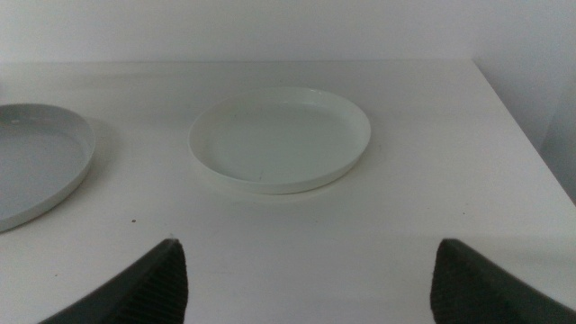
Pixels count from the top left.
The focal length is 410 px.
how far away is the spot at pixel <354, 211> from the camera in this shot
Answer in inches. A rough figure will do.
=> Around 13in.
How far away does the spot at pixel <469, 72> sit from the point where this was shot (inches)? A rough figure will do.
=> It's about 22in away.
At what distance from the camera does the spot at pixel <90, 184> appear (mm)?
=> 382mm.
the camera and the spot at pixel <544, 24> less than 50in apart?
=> yes
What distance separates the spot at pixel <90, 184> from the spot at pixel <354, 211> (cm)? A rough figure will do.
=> That's roughly 24cm.
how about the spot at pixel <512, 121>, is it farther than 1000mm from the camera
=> no
